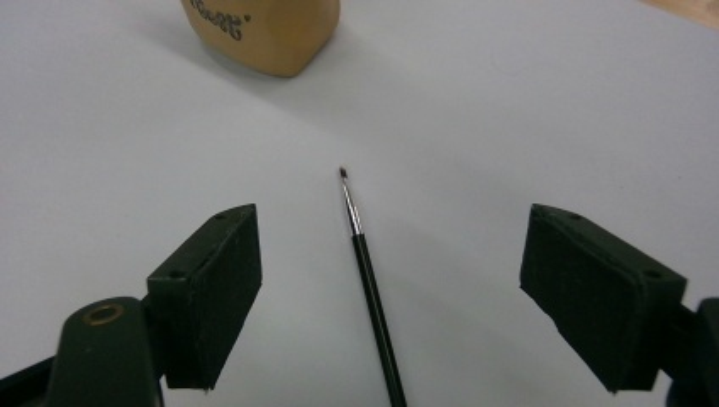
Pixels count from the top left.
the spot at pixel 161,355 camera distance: 6.6 cm
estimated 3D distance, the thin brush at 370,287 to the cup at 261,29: 13.0 cm
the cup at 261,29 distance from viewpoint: 17.4 cm
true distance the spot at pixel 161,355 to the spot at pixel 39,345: 11.9 cm
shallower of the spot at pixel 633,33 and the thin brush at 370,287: the thin brush at 370,287
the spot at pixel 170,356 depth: 6.7 cm
